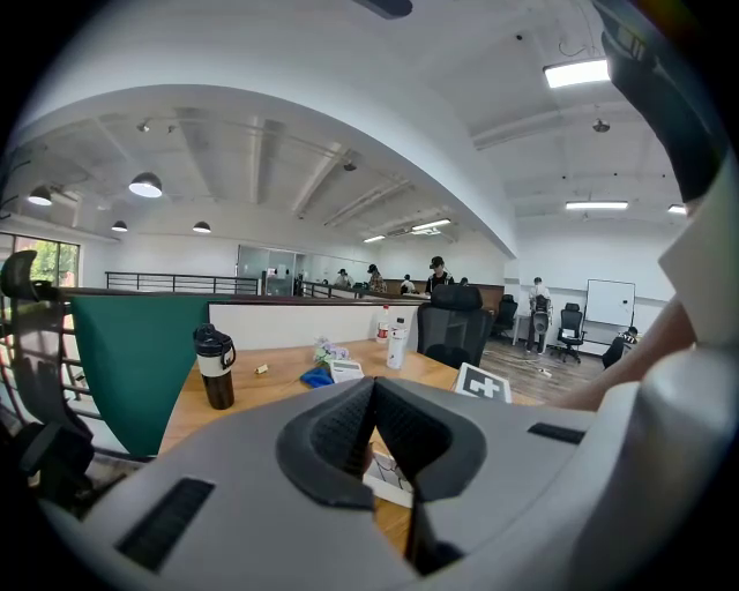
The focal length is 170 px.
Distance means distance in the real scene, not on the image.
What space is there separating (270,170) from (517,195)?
17.354 feet

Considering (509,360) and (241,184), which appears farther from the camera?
(241,184)

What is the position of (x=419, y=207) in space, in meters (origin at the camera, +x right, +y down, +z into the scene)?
(1.205, -2.174, 3.992)

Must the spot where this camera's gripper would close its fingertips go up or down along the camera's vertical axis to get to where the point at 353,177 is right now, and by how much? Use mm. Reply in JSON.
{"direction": "up", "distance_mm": 2505}

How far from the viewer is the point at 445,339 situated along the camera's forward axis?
1106 mm

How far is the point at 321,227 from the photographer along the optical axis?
5296mm

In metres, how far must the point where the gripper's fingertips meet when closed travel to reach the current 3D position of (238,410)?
0.473

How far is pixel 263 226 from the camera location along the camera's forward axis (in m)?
4.560

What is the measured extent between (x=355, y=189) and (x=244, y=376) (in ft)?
13.897

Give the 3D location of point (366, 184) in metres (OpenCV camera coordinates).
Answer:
(-0.101, -2.420, 3.447)

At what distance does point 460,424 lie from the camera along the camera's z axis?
0.054 m

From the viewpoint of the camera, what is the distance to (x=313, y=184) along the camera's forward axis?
136.38 inches

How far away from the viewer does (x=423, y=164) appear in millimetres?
1273

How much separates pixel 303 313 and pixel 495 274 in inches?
180.25

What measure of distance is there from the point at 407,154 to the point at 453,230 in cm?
398.3

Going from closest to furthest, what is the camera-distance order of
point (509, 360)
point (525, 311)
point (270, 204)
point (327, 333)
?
point (327, 333) → point (509, 360) → point (525, 311) → point (270, 204)

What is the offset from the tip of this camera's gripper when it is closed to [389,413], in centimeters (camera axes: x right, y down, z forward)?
(0.2, 1.4, -2.3)

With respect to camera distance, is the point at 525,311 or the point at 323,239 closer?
the point at 525,311

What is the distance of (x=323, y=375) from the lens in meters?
0.517

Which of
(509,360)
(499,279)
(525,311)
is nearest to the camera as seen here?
(509,360)

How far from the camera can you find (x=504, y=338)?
11.871 ft

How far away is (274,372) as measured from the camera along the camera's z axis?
1.779ft

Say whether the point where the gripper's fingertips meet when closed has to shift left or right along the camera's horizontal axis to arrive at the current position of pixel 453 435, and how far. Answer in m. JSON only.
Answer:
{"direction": "right", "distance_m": 0.022}

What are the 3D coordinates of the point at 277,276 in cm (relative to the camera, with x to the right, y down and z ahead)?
(-286.4, -55.2, 496.1)

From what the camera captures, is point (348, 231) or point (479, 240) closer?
point (479, 240)

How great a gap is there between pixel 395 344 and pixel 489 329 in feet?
2.350

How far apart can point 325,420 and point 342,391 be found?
23mm
